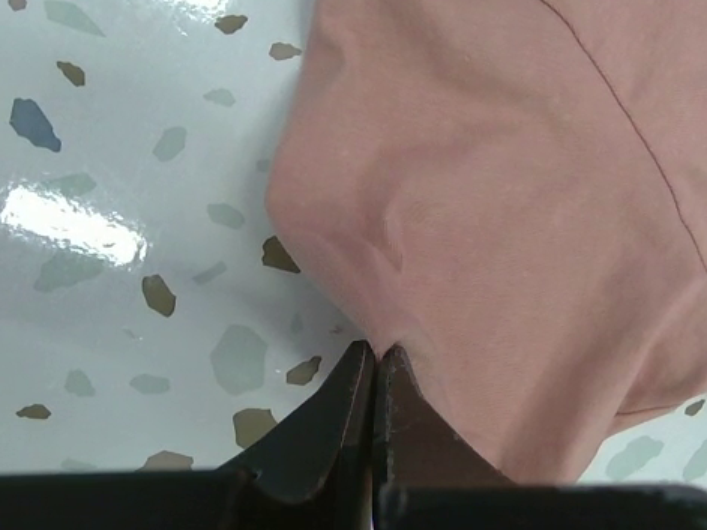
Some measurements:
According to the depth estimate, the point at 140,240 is 18.0 cm from the camera.
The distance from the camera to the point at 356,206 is 18.4 cm.
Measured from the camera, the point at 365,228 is 18.5 cm away.
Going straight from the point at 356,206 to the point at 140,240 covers 6.5 cm.
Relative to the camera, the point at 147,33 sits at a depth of 16.7 cm.
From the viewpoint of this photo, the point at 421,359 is 19.0 cm away.
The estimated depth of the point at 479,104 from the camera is 18.4 cm.
